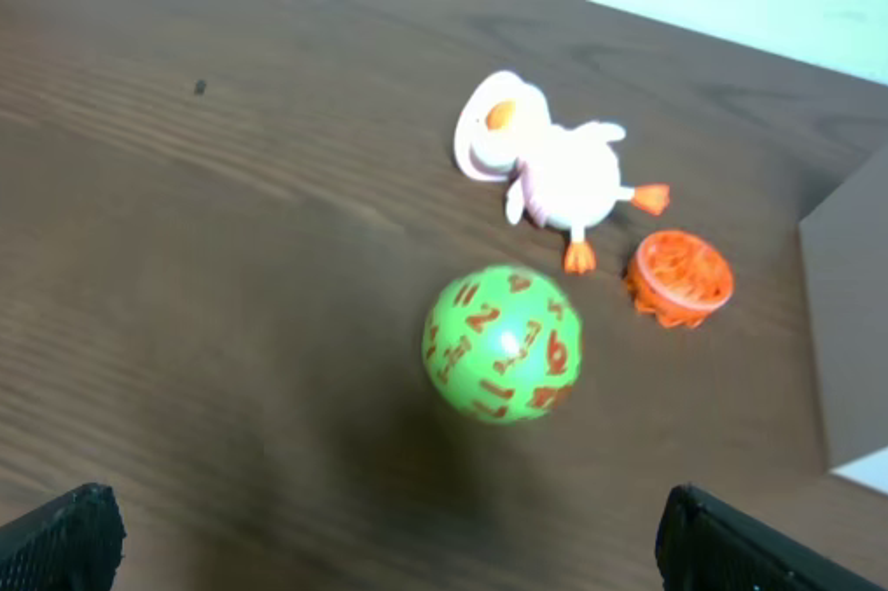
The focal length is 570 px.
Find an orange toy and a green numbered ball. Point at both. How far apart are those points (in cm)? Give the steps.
Orange toy: at (680, 277), depth ≈ 29.6 cm
Green numbered ball: at (502, 334), depth ≈ 21.2 cm
Difference in the image plane ≈ 11.5 cm
Depth difference = 29.6 - 21.2 = 8.4 cm
Total distance = sqrt(difference in the image plane^2 + depth difference^2) = sqrt(11.5^2 + 8.4^2) = 14.2 cm
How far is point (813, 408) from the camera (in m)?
0.29
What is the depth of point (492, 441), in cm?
25.3
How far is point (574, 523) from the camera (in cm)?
23.7
